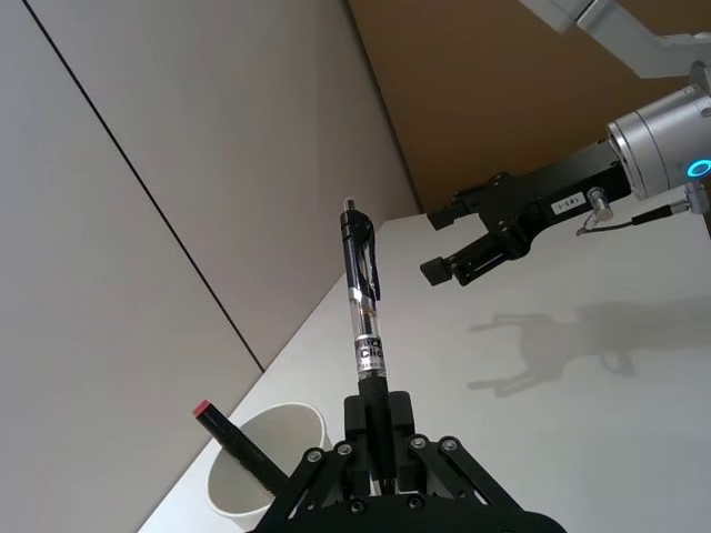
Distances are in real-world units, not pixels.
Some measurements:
The spot at (82, 57) lies at a distance from the spot at (536, 88) of about 0.647m.
The 3D distance between the spot at (547, 498) and the spot at (476, 415) comes to 0.093m.
The direct distance between the spot at (540, 195) and the spot at (429, 198) works out to 0.647m.
The spot at (536, 88) is at a depth of 0.724m.
Of the spot at (540, 195) and the spot at (476, 415), the shallower in depth is the spot at (540, 195).
The camera sees the spot at (82, 57) at a depth of 0.429m.
